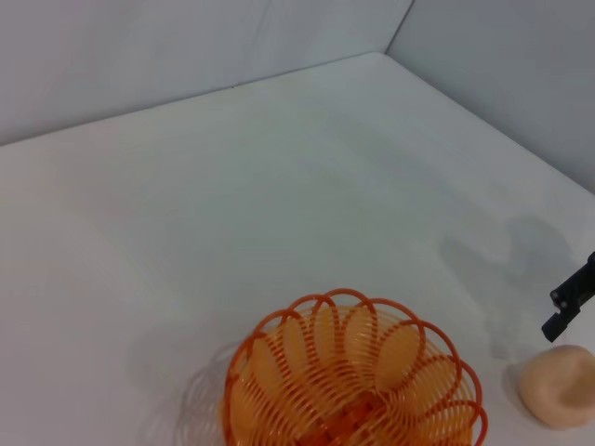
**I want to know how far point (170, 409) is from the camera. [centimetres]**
Close to 31.5 centimetres.

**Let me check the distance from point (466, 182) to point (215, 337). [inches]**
~16.4 inches

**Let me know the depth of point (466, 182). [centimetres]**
About 66.9 centimetres from the camera.

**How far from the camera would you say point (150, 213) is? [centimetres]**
Approximately 41.9 centimetres.

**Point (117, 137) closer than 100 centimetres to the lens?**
yes

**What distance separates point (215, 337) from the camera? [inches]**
It's about 14.2 inches away.

